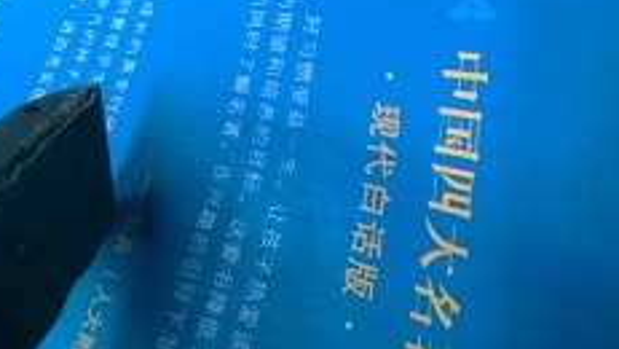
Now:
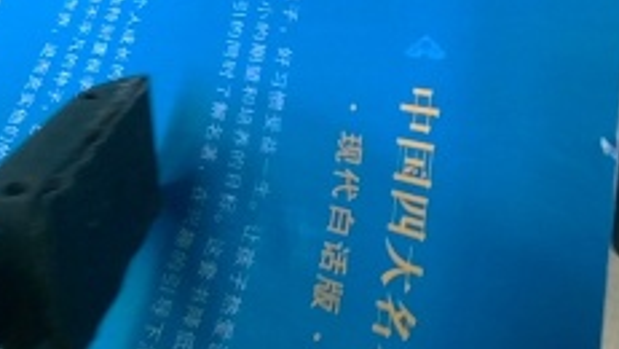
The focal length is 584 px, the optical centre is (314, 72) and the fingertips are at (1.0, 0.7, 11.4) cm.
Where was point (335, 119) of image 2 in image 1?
[369, 89]
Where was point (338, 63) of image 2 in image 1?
[368, 26]
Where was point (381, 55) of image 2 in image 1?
[420, 18]
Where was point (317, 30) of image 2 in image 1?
out of view
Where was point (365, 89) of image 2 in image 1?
[403, 56]
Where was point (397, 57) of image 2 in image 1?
[439, 20]
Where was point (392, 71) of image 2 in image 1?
[432, 35]
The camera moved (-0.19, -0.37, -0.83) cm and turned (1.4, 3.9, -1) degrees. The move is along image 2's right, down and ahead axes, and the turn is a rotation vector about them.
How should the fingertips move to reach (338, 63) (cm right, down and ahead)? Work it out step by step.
In image 1: (368, 26)
Lens distortion: small
With the camera's turn undone = (368, 26) rotated by (-1.4, -3.9, 1) degrees = (329, 41)
Shift in y = 41 - 63 = -22 px
Pixels from centre = 41 - 72 = -31 px
Depth = (focal length · move down - pixels from centre · move ahead) / shift = (584 · (-0.37) - (-31) · (-0.83)) / (-22) = (-216.08 - 25.73) / (-22) = -241.81 / (-22) = 11.0 cm
Right of the camera = (x - centre x) · depth / focal length = (338 - 314) · 11.0 / 584 = 0.5 cm
Down from the camera = (y - centre y) · depth / focal length = (63 - 72) · 11.0 / 584 = -0.2 cm
Offset = (right, down, depth) - fingertips = (0.5, -0.2, 11.0) - (1.0, 0.7, 11.4) = (-0.5, -0.9, -0.4) cm
Is that point where the fingertips would close? yes
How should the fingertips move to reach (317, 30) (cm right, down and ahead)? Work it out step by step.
In image 1: out of view, so can't triangulate
Depth ≈ 10.4 cm
Right of the camera = (x - centre x) · depth / focal length = (317 - 314) · 10.4 / 584 = 0.1 cm
Down from the camera = (y - centre y) · depth / focal length = (30 - 72) · 10.4 / 584 = -0.7 cm
Offset = (right, down, depth) - fingertips = (0.1, -0.7, 10.4) - (1.0, 0.7, 11.4) = (-0.9, -1.4, -1.0) cm
Is that point where the fingertips would close? maybe
